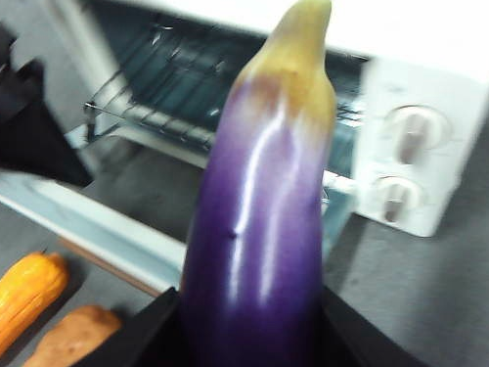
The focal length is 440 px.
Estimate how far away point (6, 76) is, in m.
0.260
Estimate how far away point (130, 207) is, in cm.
46.7
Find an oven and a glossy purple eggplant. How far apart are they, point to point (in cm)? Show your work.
Oven: pixel (431, 40), depth ≈ 25.3 cm
Glossy purple eggplant: pixel (255, 226), depth ≈ 9.3 cm
Difference across the image ≈ 14.1 cm
Depth difference = 25.3 − 9.3 = 16.0 cm
Total distance = √(difference across the image² + depth difference²) = √(14.1² + 16.0²) = 21.3 cm
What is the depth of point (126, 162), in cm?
50.4
